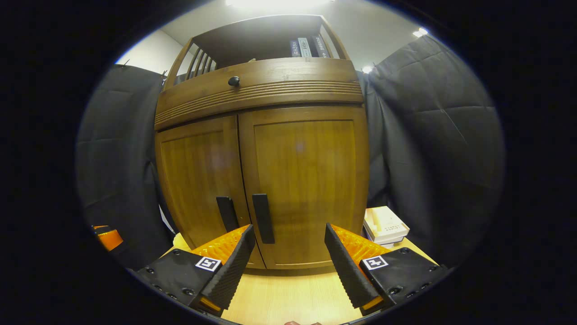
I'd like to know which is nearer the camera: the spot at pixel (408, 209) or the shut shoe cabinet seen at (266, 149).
the shut shoe cabinet seen at (266, 149)
